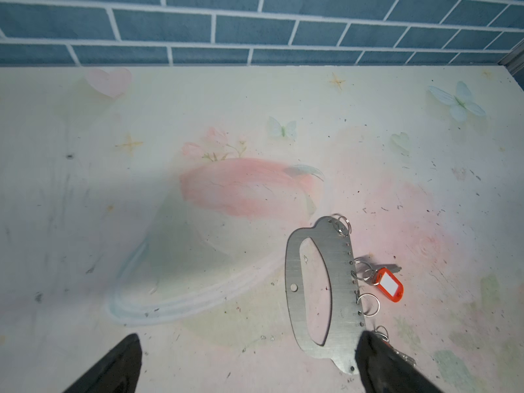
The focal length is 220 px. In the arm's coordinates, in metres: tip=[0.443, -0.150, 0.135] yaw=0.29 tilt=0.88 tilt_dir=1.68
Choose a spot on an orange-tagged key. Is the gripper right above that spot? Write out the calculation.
Orange-tagged key: pixel (388, 284)
Going straight down, the gripper lands at: (217, 327)
Gap right in the image ~ 0.186 m
Gap up in the image ~ 0.036 m
Image right, in the arm's axes = (cos(yaw), sin(yaw)) = (cos(0.29), sin(0.29)) = (0.958, 0.286)
Image up, in the arm's axes = (-sin(yaw), cos(yaw)) = (-0.286, 0.958)
Move = gap right * image right + gap up * image up = 0.186 * (0.958, 0.286) + 0.036 * (-0.286, 0.958) = (0.168, 0.088) m
Goal = tip + move = (0.443, -0.150) + (0.168, 0.088) = (0.611, -0.062) m
Length of the move = sqrt(0.168**2 + 0.088**2) = 0.190 m
Lined up (within 0.02 m)? 0.190 >= 0.02, so no
